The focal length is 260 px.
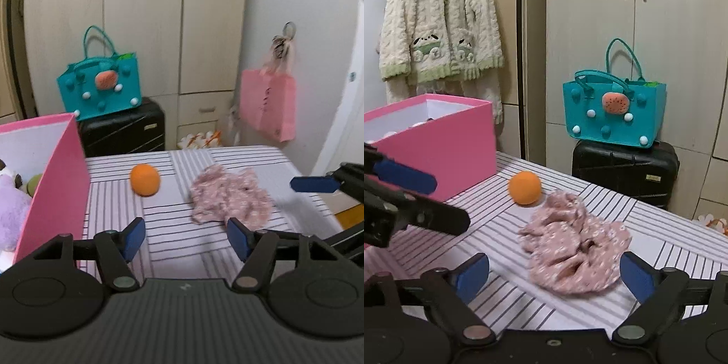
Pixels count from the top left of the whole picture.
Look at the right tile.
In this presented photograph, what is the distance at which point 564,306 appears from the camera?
197mm

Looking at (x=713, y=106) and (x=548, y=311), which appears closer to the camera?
(x=548, y=311)

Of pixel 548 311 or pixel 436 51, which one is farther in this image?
pixel 436 51

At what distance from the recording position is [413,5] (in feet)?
2.430

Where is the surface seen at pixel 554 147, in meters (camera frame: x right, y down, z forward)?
(0.037, -0.155, 1.155)

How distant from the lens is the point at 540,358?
47 mm

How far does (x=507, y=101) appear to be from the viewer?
4.292ft

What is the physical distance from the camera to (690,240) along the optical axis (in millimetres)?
264

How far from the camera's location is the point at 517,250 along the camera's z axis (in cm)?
25.5

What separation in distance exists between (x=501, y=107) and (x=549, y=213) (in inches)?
46.75

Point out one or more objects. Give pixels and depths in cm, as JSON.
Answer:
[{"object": "black suitcase", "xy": [624, 169], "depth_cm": 80.5}, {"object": "fluffy cardigan", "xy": [438, 33], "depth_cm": 86.1}, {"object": "teal bag", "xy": [613, 113], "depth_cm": 75.6}, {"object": "pink box", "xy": [445, 152], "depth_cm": 30.6}, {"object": "orange soft ball", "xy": [525, 188], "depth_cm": 30.9}, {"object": "crumpled pink floral cloth", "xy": [575, 253], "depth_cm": 20.4}]

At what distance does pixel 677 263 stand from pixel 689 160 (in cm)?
81.0

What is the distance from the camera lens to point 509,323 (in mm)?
181

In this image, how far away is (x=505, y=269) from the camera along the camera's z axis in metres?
0.232

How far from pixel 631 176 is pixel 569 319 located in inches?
26.89

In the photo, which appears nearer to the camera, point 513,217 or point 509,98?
point 513,217

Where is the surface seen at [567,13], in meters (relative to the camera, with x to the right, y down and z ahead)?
(0.076, -0.656, 0.858)

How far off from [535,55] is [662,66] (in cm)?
52.9
